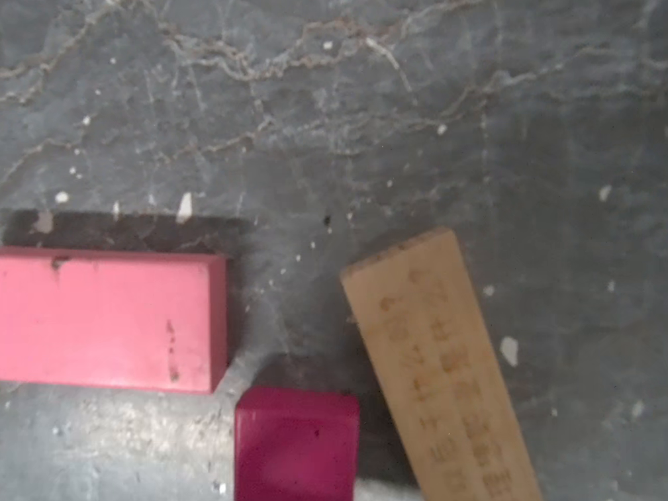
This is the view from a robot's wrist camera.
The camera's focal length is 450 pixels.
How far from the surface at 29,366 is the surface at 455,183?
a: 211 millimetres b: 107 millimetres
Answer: b
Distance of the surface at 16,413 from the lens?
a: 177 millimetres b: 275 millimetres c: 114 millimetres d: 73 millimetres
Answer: c
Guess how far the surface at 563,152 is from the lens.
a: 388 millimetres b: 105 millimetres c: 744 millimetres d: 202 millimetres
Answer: b
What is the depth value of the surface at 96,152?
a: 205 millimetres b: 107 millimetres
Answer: b
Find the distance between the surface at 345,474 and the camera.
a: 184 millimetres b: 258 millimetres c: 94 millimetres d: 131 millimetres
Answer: c
